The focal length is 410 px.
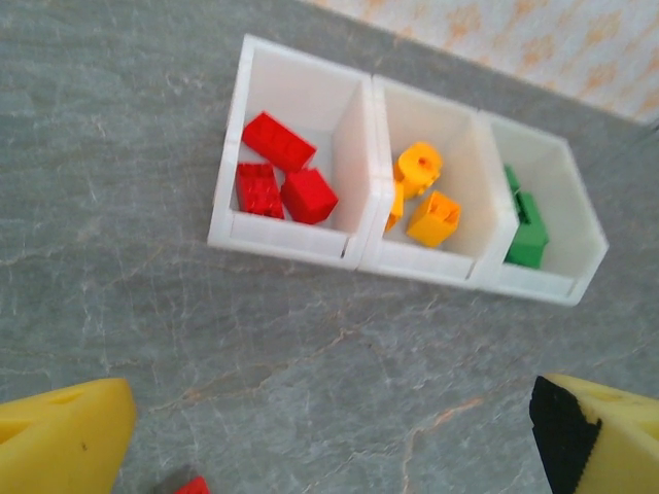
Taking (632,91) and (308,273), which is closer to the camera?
(308,273)

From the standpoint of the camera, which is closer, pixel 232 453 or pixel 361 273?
pixel 232 453

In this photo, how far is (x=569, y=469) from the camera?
0.260 feet

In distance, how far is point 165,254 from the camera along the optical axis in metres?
0.310

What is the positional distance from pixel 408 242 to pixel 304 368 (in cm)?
16.4

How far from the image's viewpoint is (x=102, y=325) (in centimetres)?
27.2

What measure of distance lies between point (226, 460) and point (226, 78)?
1.170ft

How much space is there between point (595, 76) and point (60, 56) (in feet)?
2.595

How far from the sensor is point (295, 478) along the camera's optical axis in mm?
269

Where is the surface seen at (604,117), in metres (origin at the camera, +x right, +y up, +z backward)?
(0.494, 0.230, -0.707)

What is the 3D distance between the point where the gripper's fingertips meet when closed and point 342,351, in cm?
23.5

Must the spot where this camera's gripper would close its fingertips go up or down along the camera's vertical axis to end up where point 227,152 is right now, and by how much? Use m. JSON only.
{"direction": "up", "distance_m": 0.100}

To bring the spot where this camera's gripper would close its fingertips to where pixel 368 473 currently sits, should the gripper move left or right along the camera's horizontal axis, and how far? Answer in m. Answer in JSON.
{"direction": "right", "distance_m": 0.030}

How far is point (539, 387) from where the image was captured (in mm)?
90

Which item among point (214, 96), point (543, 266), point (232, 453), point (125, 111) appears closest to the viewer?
point (232, 453)

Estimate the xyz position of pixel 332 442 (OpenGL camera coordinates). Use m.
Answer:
(0.005, -0.139, -0.288)

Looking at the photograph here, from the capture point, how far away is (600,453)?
0.070 metres

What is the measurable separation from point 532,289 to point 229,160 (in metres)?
0.301

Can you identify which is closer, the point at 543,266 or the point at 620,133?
the point at 543,266

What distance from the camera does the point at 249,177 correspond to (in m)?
0.347

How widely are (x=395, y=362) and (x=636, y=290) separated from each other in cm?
36.9

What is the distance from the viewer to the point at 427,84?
554 mm

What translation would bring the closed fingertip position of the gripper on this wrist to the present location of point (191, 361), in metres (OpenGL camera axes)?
(-0.094, -0.044, -0.187)

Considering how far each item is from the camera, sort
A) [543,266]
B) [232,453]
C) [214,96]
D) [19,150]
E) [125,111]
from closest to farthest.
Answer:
[232,453] < [19,150] < [125,111] < [214,96] < [543,266]

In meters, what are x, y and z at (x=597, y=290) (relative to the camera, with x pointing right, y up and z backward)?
(0.321, -0.050, -0.472)

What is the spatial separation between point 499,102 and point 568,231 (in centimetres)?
27.3

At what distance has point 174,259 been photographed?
0.311 metres
